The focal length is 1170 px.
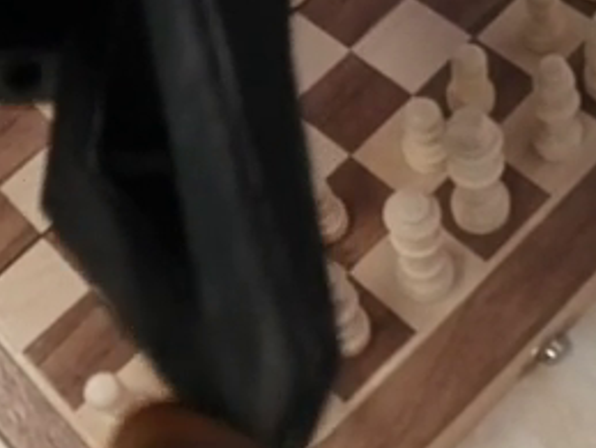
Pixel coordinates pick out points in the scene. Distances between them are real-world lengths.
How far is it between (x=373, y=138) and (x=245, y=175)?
295 millimetres

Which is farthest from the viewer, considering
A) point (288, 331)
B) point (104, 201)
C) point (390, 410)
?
point (390, 410)

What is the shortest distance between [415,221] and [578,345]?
3.33 inches

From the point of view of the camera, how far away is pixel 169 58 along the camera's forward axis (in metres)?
0.112

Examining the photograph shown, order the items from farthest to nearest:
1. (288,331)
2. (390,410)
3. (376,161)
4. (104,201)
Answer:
1. (376,161)
2. (390,410)
3. (104,201)
4. (288,331)

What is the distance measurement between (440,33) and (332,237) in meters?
0.087

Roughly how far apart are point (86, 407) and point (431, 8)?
18.2cm

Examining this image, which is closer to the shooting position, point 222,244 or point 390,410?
point 222,244

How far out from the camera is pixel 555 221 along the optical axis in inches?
14.39

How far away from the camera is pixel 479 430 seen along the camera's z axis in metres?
0.365

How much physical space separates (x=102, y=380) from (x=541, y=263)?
13.7 cm

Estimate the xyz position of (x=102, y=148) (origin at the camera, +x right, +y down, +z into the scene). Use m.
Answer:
(-0.023, -0.009, 0.139)

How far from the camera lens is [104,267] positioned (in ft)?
0.449

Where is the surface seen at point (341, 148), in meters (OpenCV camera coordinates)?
(0.015, -0.025, 0.392)

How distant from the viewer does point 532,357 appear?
1.180 feet

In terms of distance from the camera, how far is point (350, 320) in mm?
343

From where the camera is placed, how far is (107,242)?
13.6 centimetres

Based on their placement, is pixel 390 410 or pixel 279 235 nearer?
pixel 279 235

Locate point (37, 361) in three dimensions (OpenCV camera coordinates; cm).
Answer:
(-8.4, 4.5, 37.5)

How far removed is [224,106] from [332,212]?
270mm

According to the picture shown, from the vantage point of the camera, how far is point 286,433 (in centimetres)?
9.3

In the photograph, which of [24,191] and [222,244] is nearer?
[222,244]

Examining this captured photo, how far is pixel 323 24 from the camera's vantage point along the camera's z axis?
417 millimetres
